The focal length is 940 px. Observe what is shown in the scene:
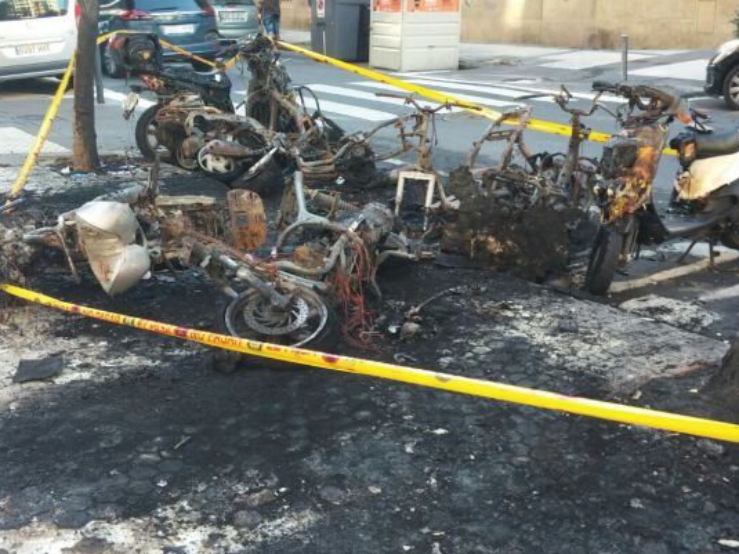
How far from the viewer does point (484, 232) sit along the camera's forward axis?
6.54 meters

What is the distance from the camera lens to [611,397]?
4.61 m

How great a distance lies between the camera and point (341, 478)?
387 centimetres

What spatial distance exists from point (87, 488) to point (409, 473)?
131 cm

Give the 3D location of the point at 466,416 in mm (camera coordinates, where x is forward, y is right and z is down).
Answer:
(4392, 450, 650)

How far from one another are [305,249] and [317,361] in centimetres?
158

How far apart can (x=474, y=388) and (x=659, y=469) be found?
37.3 inches

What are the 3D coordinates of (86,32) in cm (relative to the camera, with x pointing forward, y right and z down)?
(910, -276, -238)

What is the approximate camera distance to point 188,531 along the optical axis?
11.5ft

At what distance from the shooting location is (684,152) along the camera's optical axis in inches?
267

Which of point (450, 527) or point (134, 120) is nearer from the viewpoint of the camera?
point (450, 527)

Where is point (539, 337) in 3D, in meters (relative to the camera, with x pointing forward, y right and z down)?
(5.40, 0.97, 0.35)

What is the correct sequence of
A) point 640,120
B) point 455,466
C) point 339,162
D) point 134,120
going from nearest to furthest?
point 455,466 → point 640,120 → point 339,162 → point 134,120

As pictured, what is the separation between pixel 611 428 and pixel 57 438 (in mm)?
2497

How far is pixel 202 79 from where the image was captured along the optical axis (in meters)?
9.40

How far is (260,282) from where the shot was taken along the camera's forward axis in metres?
4.90

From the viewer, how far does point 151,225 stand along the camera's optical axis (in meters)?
5.50

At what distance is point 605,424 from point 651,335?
1381mm

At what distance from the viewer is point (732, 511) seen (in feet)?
11.9

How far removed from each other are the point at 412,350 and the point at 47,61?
1165 centimetres

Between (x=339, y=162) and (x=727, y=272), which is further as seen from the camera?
(x=339, y=162)

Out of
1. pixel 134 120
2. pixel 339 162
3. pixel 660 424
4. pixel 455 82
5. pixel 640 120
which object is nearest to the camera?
pixel 660 424

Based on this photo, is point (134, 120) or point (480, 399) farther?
point (134, 120)
